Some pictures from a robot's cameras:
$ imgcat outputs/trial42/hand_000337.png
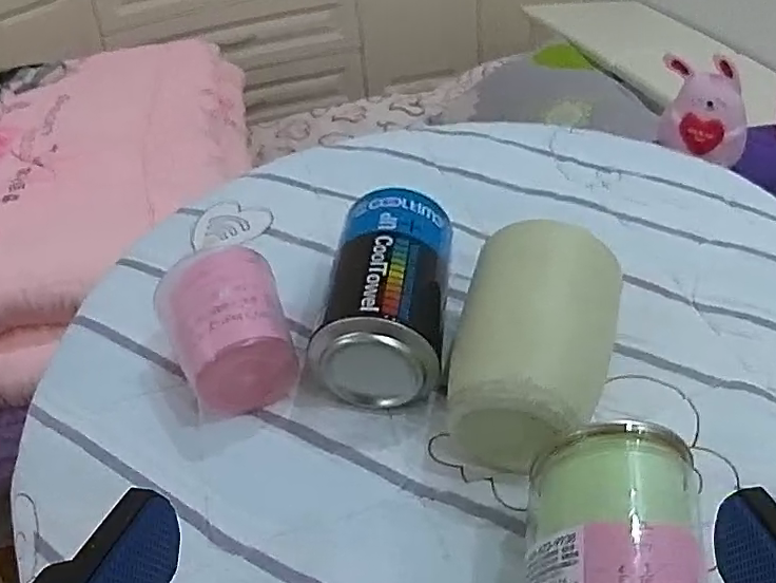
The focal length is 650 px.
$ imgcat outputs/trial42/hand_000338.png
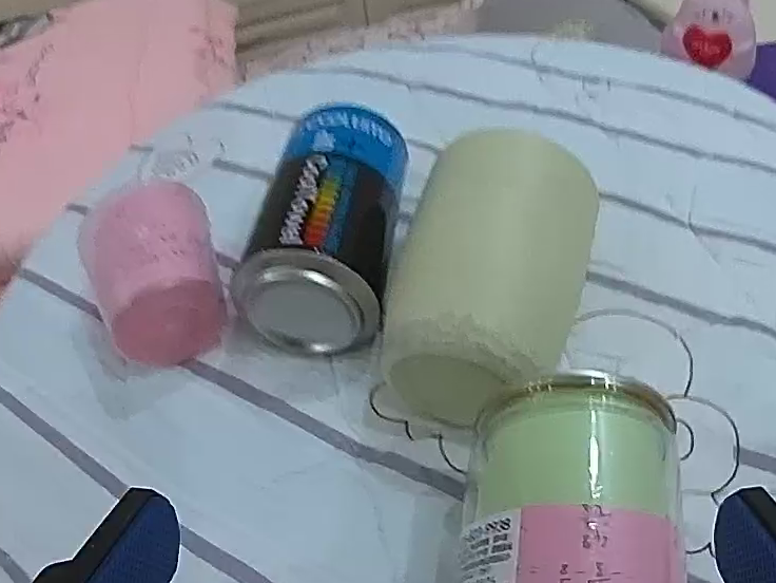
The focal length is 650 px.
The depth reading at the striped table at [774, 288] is 29 cm.
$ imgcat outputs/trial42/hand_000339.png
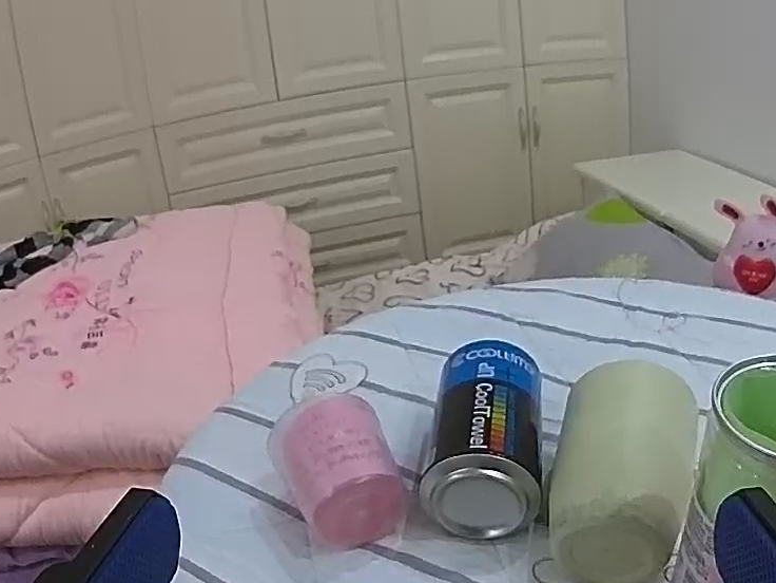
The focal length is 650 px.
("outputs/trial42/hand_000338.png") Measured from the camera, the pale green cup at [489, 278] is 23 cm away.
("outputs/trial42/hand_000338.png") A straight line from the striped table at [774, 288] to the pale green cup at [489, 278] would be 16 cm long.
